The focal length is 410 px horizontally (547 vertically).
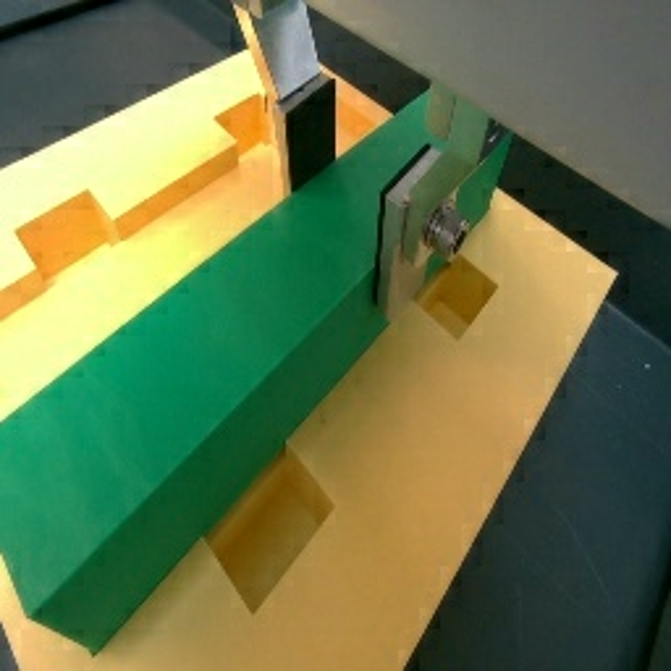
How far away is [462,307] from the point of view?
0.194m

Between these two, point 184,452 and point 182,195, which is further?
point 182,195

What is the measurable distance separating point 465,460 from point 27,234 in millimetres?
193

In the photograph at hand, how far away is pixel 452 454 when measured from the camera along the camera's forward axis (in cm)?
13.6

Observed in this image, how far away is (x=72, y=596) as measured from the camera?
0.083 meters

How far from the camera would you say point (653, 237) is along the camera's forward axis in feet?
0.730

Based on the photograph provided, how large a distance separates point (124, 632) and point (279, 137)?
117mm

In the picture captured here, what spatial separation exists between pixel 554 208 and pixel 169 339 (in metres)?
0.242

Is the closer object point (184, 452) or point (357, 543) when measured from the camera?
point (184, 452)

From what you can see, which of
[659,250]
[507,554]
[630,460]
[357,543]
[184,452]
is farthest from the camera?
[659,250]

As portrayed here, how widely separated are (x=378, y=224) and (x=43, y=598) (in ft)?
0.333

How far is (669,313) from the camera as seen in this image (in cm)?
22.9

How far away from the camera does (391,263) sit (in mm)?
117

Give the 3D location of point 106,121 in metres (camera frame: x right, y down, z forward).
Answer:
(-0.117, -0.084, 0.213)

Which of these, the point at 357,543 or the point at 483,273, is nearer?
the point at 357,543

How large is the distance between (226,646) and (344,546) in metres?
0.037

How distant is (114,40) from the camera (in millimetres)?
364

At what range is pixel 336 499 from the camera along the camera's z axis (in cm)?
12.7

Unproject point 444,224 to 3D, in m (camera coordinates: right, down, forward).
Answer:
(0.031, -0.022, 0.110)

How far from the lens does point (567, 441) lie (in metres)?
0.203

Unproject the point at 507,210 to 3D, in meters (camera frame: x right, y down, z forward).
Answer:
(0.088, -0.046, 0.199)

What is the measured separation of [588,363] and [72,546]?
24.5cm

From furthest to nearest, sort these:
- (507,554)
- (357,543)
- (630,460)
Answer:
(630,460)
(507,554)
(357,543)
